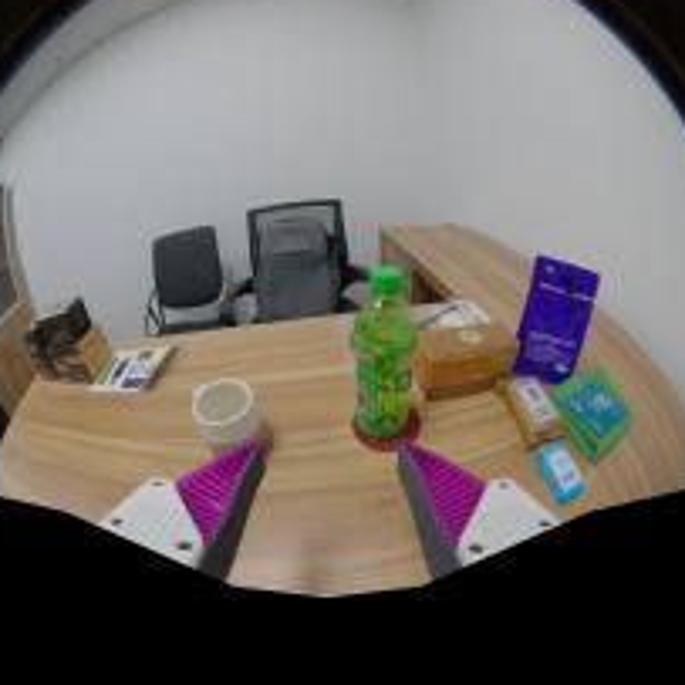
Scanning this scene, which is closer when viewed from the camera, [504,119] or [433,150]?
[504,119]

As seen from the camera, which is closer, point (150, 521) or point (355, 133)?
point (150, 521)

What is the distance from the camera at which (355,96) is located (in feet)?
3.85

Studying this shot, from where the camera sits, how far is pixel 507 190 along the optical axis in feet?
3.01

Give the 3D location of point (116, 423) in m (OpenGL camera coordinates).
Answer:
(-0.367, -0.139, -0.362)

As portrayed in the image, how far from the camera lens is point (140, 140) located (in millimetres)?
1055

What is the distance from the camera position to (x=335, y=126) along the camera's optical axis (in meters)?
1.26

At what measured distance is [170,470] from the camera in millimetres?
305

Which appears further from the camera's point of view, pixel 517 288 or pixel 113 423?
pixel 517 288

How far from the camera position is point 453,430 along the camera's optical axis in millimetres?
350

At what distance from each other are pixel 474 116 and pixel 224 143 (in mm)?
1275

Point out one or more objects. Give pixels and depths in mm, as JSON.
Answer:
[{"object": "wooden table", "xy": [153, 460], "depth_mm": 314}]

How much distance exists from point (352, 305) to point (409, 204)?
800mm

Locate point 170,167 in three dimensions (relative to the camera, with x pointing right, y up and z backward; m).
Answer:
(-0.950, 0.969, -1.207)

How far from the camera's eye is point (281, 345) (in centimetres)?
53.0

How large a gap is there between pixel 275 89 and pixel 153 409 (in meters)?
1.61

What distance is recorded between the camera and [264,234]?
1.06 metres

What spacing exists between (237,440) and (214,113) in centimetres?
165.3
